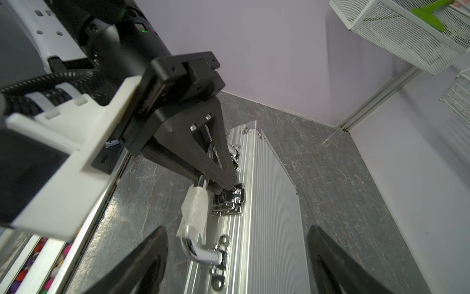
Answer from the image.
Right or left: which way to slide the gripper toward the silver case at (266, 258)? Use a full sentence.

In the photo, the silver case at (266, 258) is found to the right of the gripper.

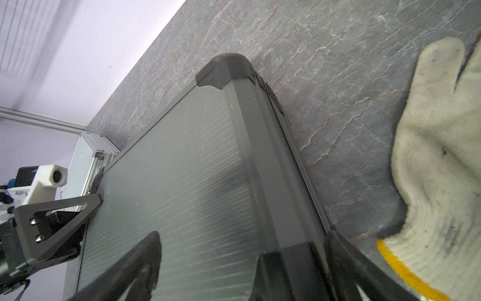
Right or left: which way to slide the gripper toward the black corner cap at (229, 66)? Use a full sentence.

In the photo, the black corner cap at (229, 66) is found to the left of the gripper.

